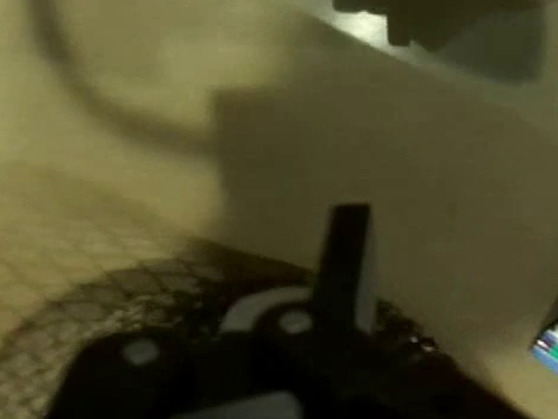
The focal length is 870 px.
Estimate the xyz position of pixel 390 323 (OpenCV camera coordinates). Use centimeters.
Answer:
(3.3, 3.4, 25.8)

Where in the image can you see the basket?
[76,329]

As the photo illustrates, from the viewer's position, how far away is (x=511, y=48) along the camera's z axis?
0.710ft

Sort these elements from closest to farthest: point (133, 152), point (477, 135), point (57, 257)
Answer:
point (477, 135) → point (133, 152) → point (57, 257)

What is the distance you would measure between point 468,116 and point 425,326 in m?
0.069

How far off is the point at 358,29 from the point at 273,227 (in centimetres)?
6.4

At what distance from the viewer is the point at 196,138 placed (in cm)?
24.4

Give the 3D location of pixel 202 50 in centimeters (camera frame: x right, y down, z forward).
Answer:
(-1.9, -4.1, 23.2)

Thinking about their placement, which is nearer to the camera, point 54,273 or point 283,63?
point 283,63

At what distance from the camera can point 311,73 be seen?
0.229m

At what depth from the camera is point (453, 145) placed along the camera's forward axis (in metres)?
0.232

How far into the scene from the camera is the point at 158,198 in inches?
10.02

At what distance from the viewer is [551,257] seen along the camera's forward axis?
242 millimetres

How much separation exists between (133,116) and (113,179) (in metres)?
0.020

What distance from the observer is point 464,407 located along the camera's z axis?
0.090m

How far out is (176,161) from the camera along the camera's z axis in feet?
0.814

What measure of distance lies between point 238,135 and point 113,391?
141 millimetres

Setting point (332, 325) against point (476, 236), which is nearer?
point (332, 325)
